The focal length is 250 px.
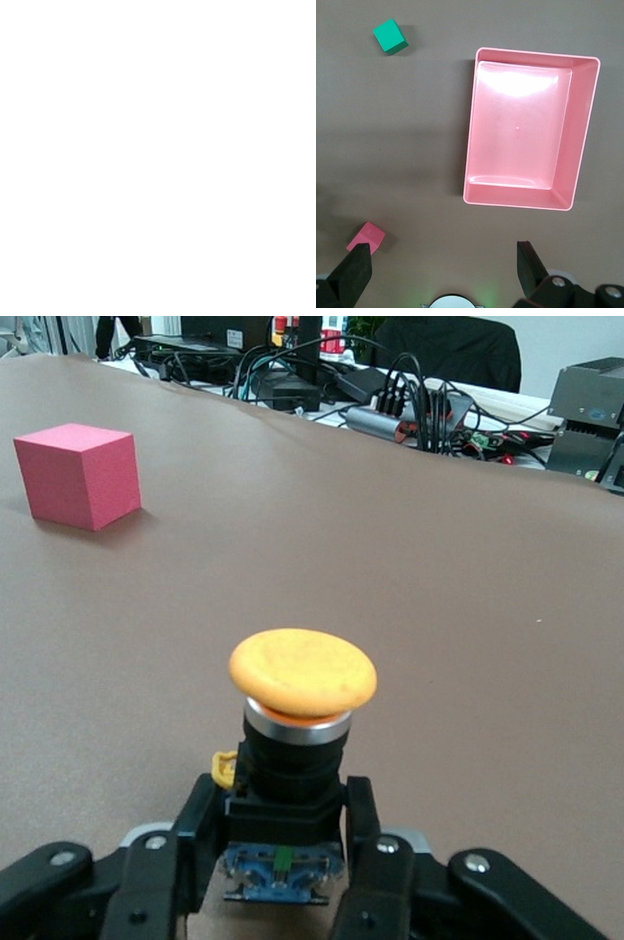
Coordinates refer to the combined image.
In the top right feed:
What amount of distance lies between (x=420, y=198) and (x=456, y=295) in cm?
31.8

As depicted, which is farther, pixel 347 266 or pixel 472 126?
pixel 472 126

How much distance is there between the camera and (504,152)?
0.621 m

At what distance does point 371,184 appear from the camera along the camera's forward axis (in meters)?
0.631

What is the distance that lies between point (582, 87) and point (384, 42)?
427 millimetres

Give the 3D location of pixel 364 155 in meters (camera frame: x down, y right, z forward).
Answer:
(0.002, -0.265, 0.611)

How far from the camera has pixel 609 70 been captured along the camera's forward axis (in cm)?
58.0

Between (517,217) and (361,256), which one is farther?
(517,217)

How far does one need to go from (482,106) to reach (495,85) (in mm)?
57

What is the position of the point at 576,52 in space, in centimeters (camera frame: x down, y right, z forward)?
(-23.1, 24.0, 56.8)

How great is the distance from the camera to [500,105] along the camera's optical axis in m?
0.593

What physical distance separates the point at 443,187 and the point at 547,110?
319 millimetres

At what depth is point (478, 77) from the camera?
22.62 inches

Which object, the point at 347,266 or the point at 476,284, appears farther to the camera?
the point at 476,284

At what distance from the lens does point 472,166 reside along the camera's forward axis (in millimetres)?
628

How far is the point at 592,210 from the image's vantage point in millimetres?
664

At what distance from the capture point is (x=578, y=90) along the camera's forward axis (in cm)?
55.1
